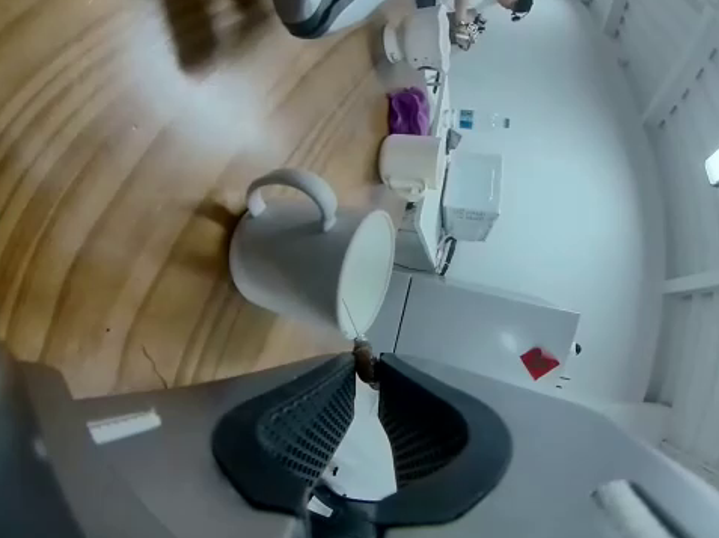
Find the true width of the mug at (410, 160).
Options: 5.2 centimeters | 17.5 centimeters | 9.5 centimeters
9.5 centimeters
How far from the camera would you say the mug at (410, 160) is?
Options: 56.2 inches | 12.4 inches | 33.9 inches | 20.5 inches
12.4 inches
